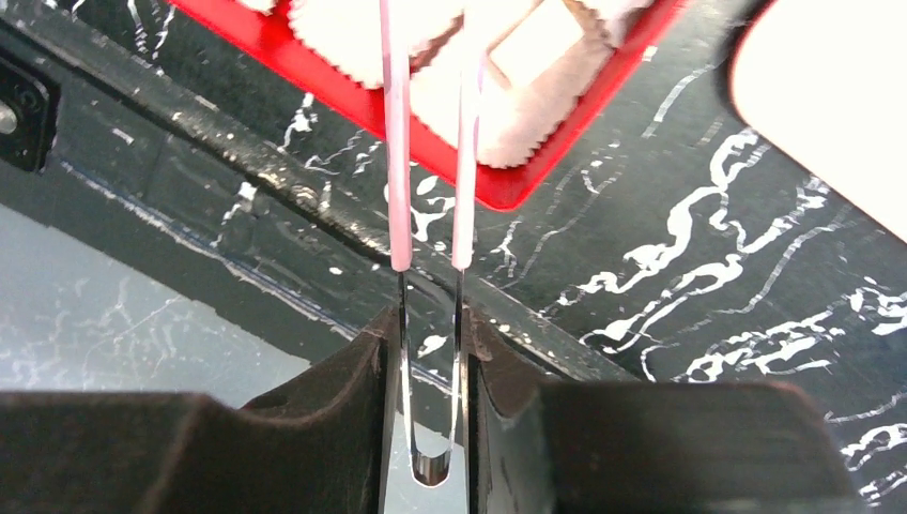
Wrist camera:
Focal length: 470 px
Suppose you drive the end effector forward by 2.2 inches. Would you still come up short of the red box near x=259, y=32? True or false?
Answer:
true
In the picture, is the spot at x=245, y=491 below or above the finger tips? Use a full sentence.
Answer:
In the picture, the spot at x=245, y=491 is below the finger tips.
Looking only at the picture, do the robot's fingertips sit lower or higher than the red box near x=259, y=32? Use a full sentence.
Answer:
In the picture, the robot's fingertips appear lower than the red box near x=259, y=32.
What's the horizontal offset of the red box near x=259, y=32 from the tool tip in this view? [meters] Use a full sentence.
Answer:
The lateral offset of the red box near x=259, y=32 from the gripper fingertips is 0.077 meters left.
